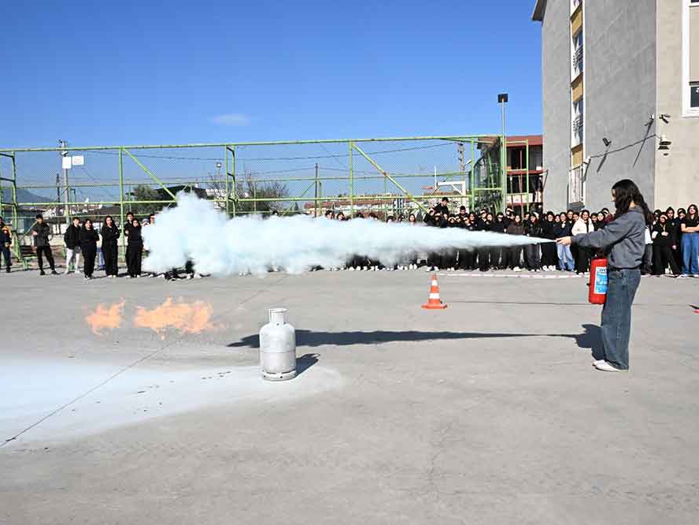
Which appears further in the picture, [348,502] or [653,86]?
[653,86]

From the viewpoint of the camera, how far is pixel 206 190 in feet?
66.6

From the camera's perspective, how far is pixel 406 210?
19.8 m

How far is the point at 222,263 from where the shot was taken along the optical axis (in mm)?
8308

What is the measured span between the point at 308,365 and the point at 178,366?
60.4 inches

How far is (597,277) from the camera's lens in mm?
7208

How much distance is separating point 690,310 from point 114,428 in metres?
9.81

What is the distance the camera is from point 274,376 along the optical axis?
6249 mm

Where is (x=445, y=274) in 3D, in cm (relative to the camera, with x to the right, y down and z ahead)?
(290, 37, 1804)

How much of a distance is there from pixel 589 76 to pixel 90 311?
22587mm

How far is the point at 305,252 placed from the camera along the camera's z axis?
351 inches

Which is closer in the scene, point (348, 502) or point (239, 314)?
point (348, 502)

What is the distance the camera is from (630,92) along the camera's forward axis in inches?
820

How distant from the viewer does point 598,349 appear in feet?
25.1

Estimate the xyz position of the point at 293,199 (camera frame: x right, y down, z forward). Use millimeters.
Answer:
(-1918, -2130, 20322)

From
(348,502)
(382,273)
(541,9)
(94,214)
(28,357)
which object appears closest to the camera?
(348,502)

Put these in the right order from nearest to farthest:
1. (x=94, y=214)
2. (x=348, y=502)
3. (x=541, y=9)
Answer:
1. (x=348, y=502)
2. (x=94, y=214)
3. (x=541, y=9)

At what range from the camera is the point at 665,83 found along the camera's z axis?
61.1ft

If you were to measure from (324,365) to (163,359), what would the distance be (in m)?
2.05

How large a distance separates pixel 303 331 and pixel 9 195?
60.5 feet

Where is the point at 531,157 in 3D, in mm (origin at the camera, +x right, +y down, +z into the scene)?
(16444, -9488, 54169)

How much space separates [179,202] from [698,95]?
57.0 feet

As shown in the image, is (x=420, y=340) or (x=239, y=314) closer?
(x=420, y=340)
